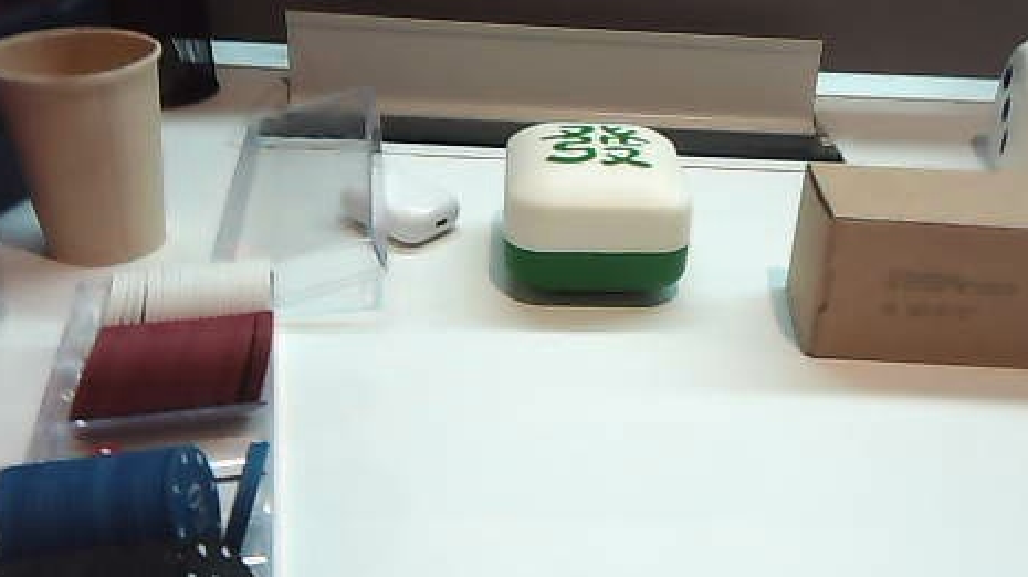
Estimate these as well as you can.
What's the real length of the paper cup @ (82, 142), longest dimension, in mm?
around 108 millimeters

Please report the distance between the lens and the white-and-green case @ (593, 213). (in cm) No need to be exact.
around 44 centimeters

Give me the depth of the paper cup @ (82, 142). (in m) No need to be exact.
around 0.44 meters

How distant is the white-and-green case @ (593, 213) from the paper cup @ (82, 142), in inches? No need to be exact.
around 9 inches

